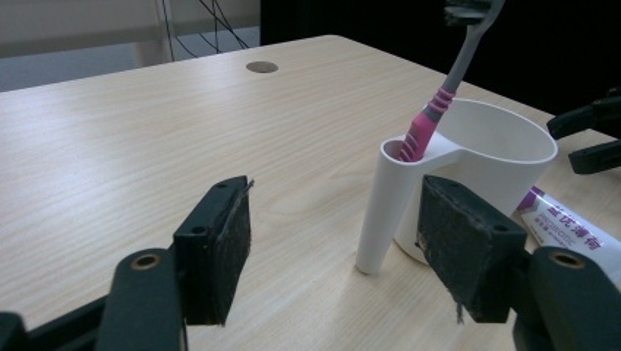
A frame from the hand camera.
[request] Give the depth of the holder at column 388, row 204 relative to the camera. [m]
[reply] 0.166 metres
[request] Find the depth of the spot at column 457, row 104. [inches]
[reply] 8.5 inches
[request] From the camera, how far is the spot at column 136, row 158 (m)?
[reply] 0.287 metres
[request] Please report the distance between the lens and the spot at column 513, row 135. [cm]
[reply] 21.0 centimetres
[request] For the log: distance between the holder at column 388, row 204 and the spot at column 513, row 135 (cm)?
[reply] 11.2 centimetres
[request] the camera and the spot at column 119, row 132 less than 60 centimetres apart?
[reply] Yes
